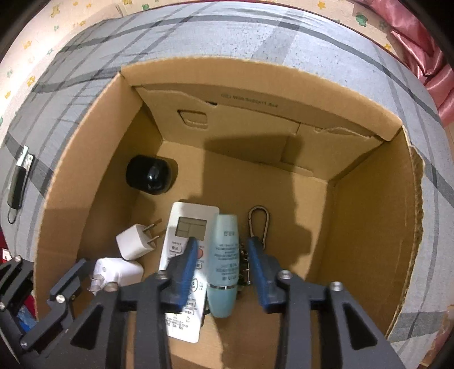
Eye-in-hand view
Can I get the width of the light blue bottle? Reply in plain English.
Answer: My estimate is 2.4 centimeters.
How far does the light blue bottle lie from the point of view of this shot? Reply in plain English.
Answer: 12.8 centimeters from the camera.
